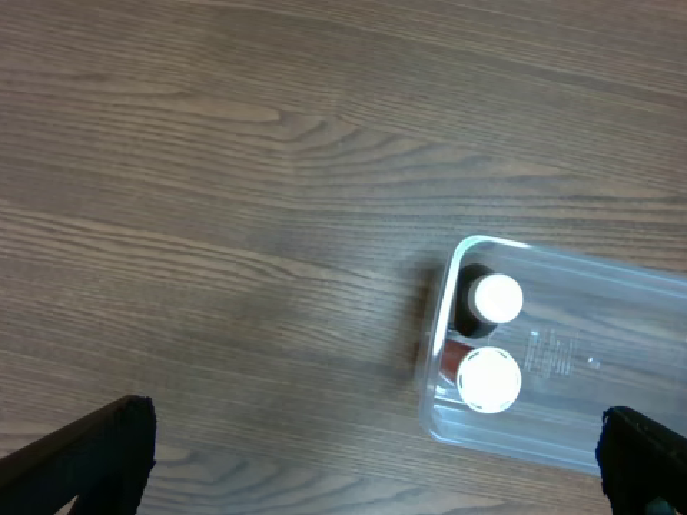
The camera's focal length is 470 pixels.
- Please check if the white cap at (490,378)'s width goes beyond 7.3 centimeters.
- No
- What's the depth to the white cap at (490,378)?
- 24 centimeters
